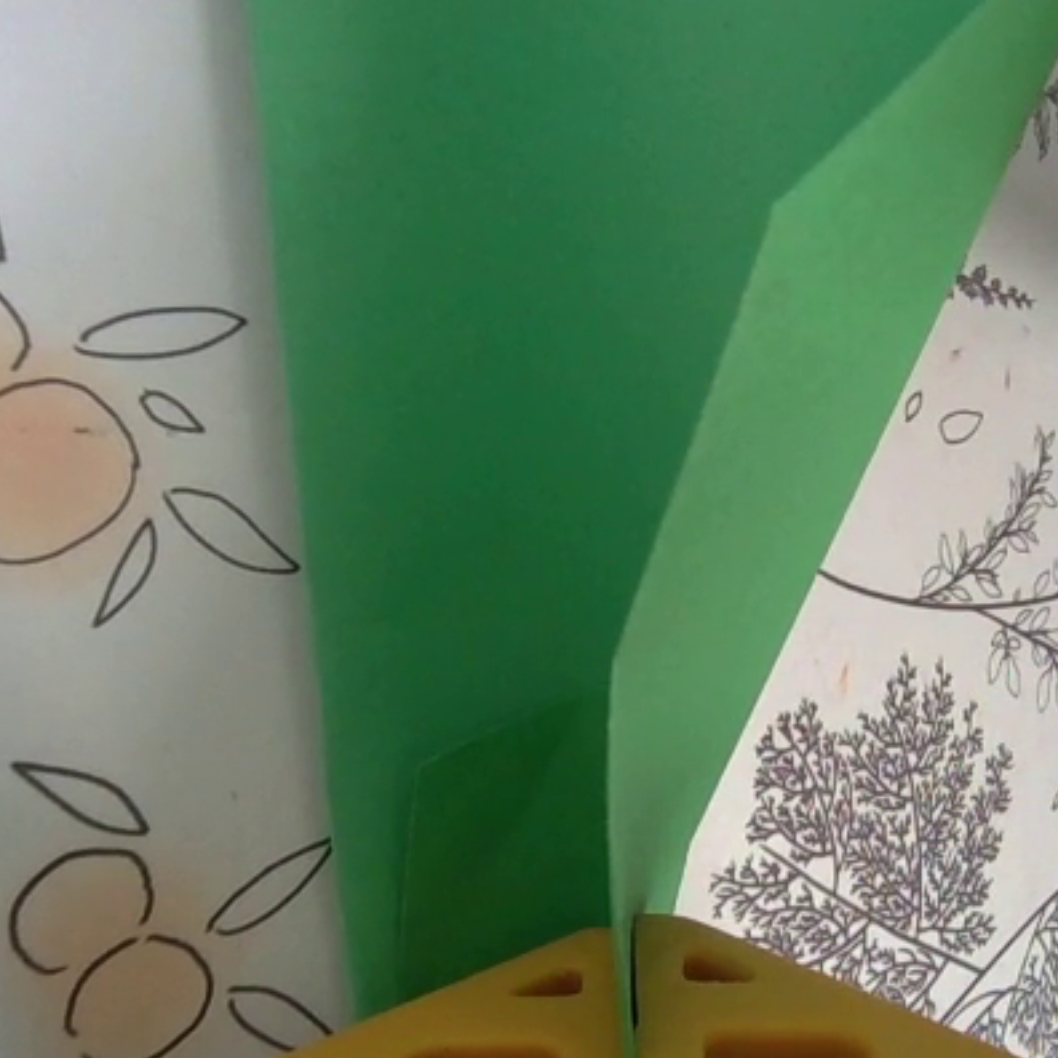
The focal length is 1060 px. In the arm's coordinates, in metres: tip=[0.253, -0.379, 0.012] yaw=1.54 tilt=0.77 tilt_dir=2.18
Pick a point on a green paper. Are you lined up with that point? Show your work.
Green paper: at (626, 212)
Going straight down, the gripper lands at: (605, 963)
Error right in the picture: about -0.007 m
Error up in the picture: about 0.063 m
Picture right, in the arm's axes = (cos(yaw), sin(yaw)) = (cos(1.54), sin(1.54)) = (0.031, 1.000)
Picture up, in the arm's axes = (-sin(yaw), cos(yaw)) = (-1.000, 0.031)
Move = error right * picture right + error up * picture up = -0.007 * (0.031, 1.000) + 0.063 * (-1.000, 0.031) = (-0.063, -0.005) m
Target = tip + move = (0.253, -0.379) + (-0.063, -0.005) = (0.190, -0.384) m
Length of the move = sqrt((-0.063)^2 + (-0.005)^2) = 0.063 m
Lined up (within 0.02 m)? 0.063 >= 0.02, so no
